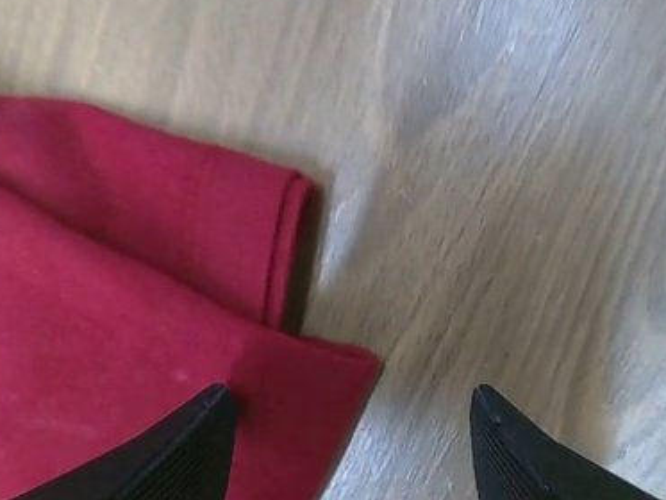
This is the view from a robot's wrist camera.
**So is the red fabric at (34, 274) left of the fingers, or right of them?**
left

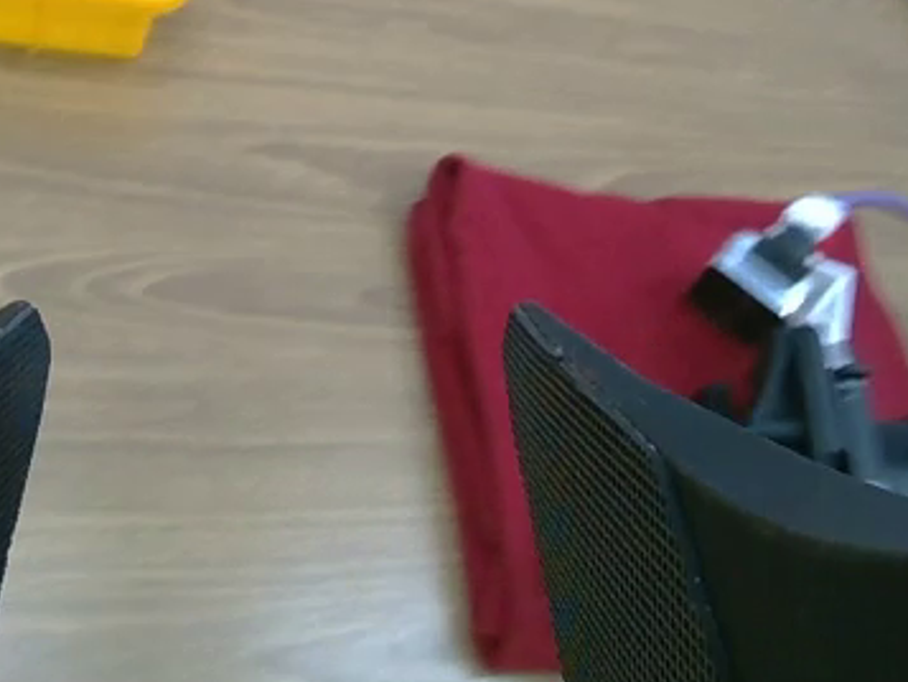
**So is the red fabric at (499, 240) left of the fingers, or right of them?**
right

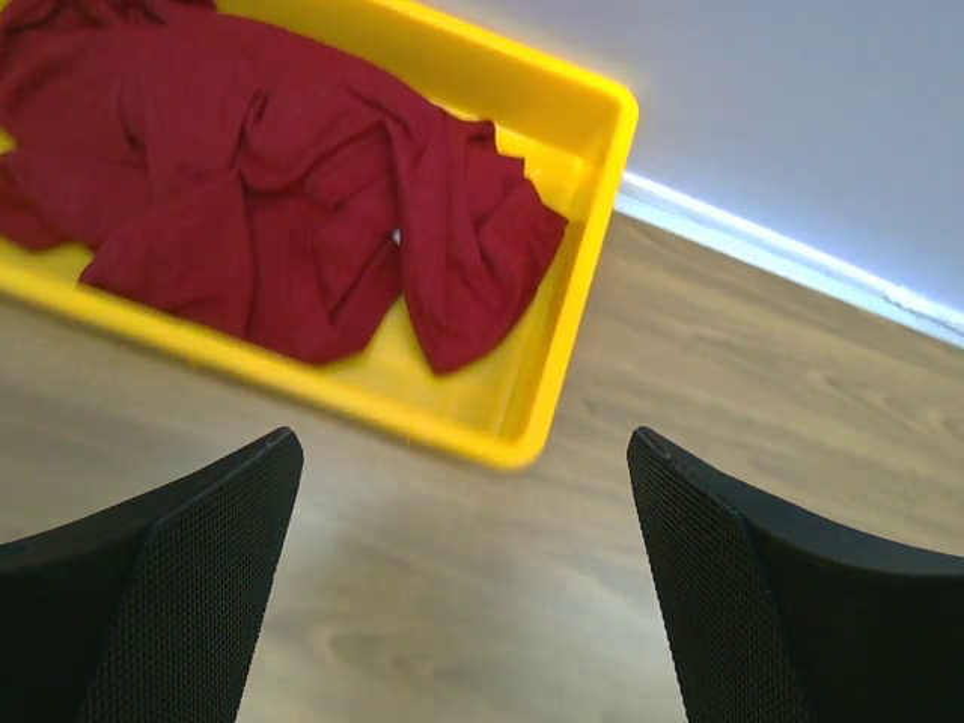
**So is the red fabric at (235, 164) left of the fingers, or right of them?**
left

